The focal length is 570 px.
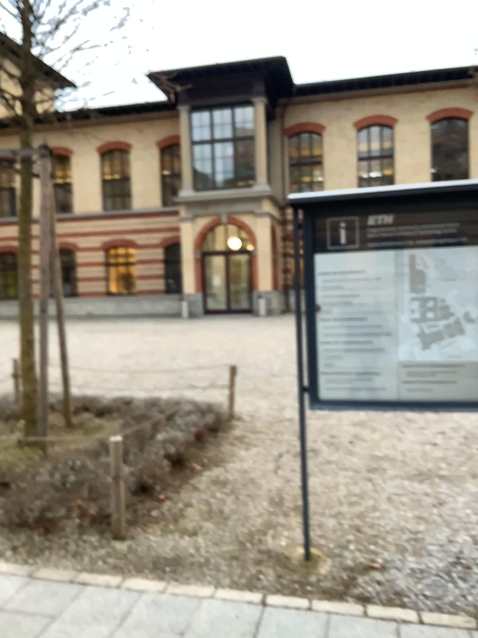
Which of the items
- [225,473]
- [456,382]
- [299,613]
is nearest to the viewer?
[299,613]

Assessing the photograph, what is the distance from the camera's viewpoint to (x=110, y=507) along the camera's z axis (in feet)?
12.0

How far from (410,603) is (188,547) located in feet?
4.11

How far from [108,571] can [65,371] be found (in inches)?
76.4

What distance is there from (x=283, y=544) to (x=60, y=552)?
1261mm

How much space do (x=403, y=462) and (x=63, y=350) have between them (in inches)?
114

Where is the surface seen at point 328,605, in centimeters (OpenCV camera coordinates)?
(42, 134, 269)

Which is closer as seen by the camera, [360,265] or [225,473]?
[360,265]

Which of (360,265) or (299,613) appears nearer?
(299,613)

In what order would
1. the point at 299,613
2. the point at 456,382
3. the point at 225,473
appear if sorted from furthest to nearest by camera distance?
1. the point at 225,473
2. the point at 456,382
3. the point at 299,613

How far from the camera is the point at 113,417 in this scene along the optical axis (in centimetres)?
499

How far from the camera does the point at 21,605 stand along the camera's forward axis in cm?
267

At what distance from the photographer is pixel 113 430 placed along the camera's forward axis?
15.4 feet

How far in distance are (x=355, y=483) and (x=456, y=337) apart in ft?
5.71

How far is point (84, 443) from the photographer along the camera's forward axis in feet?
14.8

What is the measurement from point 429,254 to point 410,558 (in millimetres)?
1653

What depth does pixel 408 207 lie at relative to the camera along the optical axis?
2951 mm

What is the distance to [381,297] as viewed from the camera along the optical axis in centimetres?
303

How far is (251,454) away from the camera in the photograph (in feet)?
16.0

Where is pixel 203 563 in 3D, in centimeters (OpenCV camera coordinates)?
(-19, 132, 312)

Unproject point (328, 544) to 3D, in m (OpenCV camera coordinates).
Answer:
(0.52, 1.30, 3.33)

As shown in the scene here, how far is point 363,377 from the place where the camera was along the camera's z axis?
3.07 metres

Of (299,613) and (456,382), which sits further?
(456,382)
